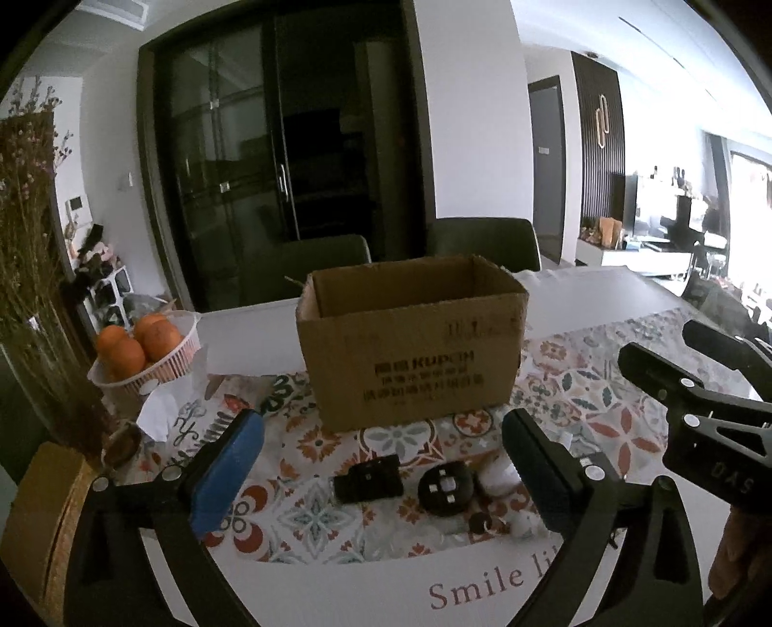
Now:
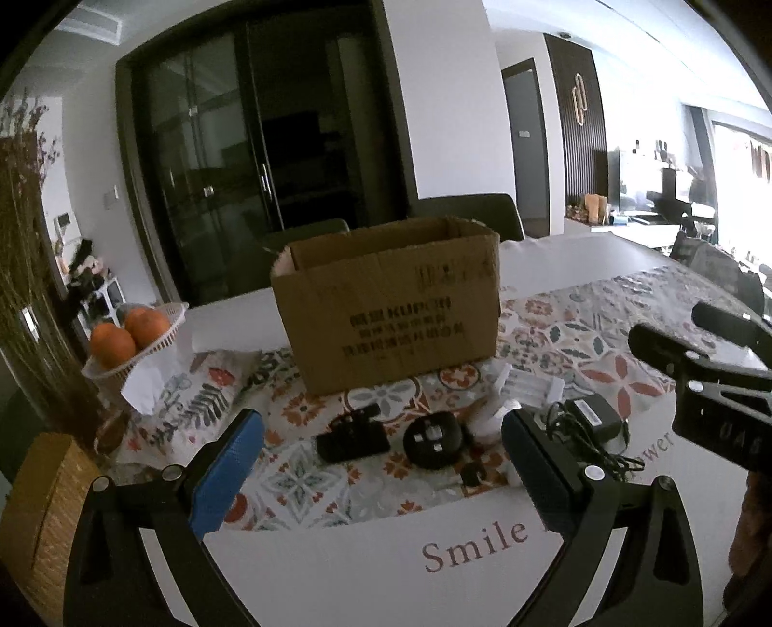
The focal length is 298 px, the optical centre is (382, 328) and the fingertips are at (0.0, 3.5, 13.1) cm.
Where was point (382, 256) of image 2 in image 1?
[414, 309]
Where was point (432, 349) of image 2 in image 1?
[450, 396]
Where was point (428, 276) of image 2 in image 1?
[456, 331]
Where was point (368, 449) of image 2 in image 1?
[383, 493]
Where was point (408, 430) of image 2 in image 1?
[423, 479]
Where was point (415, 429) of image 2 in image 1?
[430, 479]
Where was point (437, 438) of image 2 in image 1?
[451, 489]
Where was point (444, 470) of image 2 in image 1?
[454, 518]
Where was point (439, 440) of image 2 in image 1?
[453, 491]
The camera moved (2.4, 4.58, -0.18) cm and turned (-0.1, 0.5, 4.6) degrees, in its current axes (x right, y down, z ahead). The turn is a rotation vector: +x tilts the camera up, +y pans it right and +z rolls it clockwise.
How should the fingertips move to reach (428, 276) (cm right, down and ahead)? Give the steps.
Same point in image 1: (456, 331)
Lens distortion: small
Without the rotation = (456, 331) rotated by (0.1, -0.5, -4.6) degrees = (453, 325)
Disparity in y = 325 - 276 = 49 px
Pixels from centre = 325 - 328 = -3 px
Depth = (focal length × move down - pixels from centre × move ahead) / disparity = (298 × 4.58 - (-3) × (-0.18)) / 49 = (1364.84 - 0.54) / 49 = 1364.3 / 49 = 27.8 cm
Right of the camera = (x - centre x) × depth / focal length = (428 - 382) × 27.8 / 298 = 4.3 cm
Down from the camera = (y - centre y) × depth / focal length = (276 - 328) × 27.8 / 298 = -4.9 cm
From the fingertips = (right, down, depth) - fingertips = (4.3, -4.9, 27.8) - (0.0, 3.5, 13.1) = (4.3, -8.4, 14.7) cm
Between the fingers? no
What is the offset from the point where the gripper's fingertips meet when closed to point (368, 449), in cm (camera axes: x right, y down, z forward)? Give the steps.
Same point in image 1: (383, 493)
Lens distortion: too large to triangulate
Estimated depth ≈ 25.4 cm
Right of the camera ≈ -1.3 cm
Down from the camera ≈ 11.0 cm
From the fingertips = (right, down, depth) - fingertips = (-1.3, 11.0, 25.4) - (0.0, 3.5, 13.1) = (-1.3, 7.5, 12.3) cm
Between the fingers? no
